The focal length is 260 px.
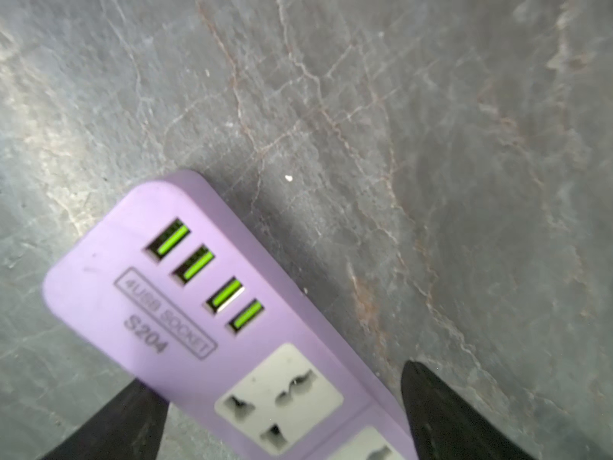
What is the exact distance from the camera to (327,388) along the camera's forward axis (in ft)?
0.302

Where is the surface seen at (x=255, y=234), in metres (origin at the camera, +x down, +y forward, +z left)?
(0.002, 0.103, 0.021)

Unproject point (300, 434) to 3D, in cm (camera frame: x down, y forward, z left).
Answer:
(7.0, 9.5, 0.2)

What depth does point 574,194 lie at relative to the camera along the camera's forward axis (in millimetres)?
134

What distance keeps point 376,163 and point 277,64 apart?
5.1 centimetres

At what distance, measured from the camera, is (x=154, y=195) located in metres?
0.065

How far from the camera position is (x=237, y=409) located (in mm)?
89

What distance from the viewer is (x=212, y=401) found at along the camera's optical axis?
0.084 metres

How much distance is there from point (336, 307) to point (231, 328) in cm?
5.5

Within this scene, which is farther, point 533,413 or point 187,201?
point 533,413

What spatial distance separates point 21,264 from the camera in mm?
86

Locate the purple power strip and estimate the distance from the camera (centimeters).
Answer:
(171, 303), 7.4 centimeters

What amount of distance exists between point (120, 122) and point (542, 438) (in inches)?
11.19

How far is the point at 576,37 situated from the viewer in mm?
113

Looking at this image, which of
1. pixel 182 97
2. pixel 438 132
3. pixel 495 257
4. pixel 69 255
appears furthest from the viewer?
pixel 495 257

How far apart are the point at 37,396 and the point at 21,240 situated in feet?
0.214

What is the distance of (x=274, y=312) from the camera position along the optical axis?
8.2cm

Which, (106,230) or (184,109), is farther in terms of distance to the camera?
(184,109)
